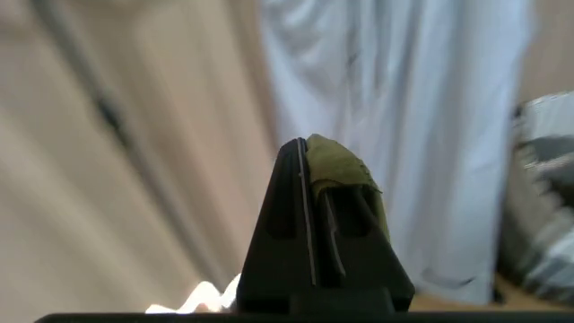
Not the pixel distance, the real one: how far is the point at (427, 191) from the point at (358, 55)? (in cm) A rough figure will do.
28 centimeters
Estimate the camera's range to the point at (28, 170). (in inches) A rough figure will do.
25 inches
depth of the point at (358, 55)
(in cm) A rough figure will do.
48 centimeters
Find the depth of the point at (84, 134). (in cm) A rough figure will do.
64 centimeters
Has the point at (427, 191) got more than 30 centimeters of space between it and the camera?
yes
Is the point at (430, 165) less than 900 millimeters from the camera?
yes
